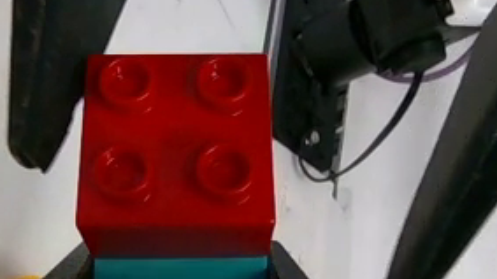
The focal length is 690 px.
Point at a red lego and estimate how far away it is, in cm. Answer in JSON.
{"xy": [176, 127], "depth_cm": 11.2}
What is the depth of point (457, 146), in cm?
10.3
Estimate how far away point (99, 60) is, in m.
0.116
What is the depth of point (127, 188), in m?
0.107
